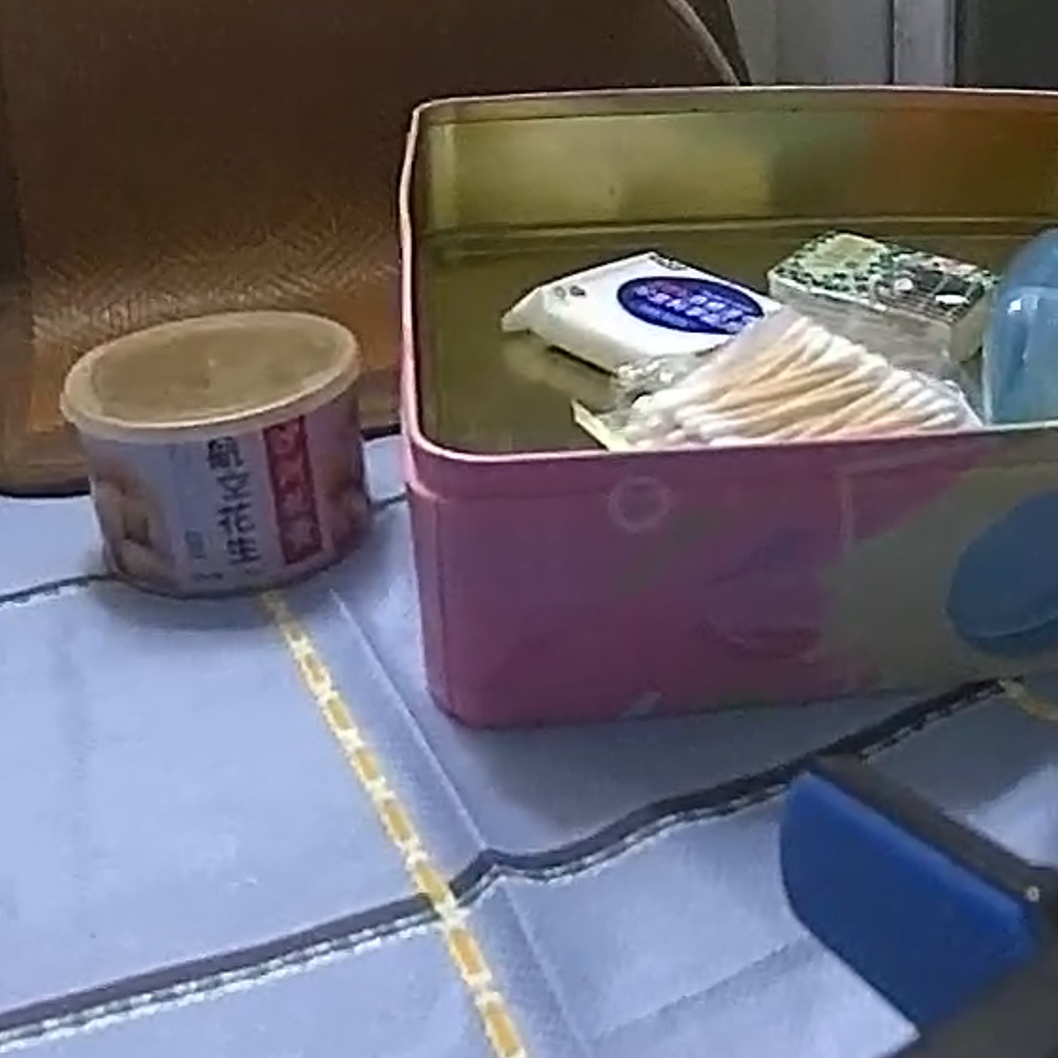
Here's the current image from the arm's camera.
What is the distance between the brown board located at (309, 61) and the pink tin box located at (949, 585), measured point to point? Round it. 0.37 meters
Looking at the picture, what's the actual width of the round can located at (217, 483)? Round it. 0.07 meters
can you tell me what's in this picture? an open pink tin holding cotton swabs, a white packet and a few other small items sits on a pale cloth next to a round lidded can, with part of a blue and black gripper at the lower right.
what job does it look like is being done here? maybe putting small items in a tin, or taking them out
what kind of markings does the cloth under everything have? dark lines and a yellow dashed stripe
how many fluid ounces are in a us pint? 16 fluid ounces
Where along the depth axis is the brown board located at (309, 61), counting from the camera? Round it. 0.56 meters
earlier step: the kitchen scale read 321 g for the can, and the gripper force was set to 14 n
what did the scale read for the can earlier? the scale read 321 g for the can.
If you stretched a string from the round can located at (217, 483) straight to the object located at (1045, 326), how long would it be? Round it. 0.22 meters
